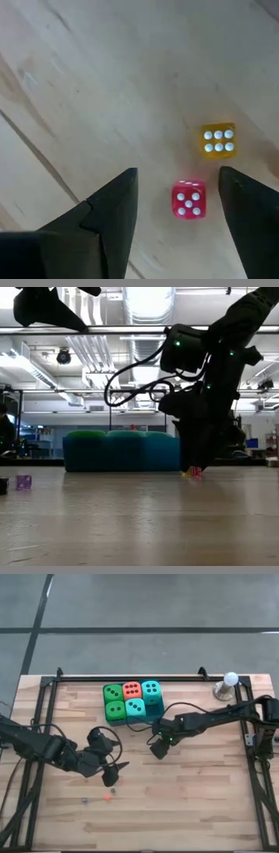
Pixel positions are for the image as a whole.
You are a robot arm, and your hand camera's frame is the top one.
Are the gripper fingertips closer than 23 mm to the small red die seen at column 189, row 201? (yes/no)
Yes.

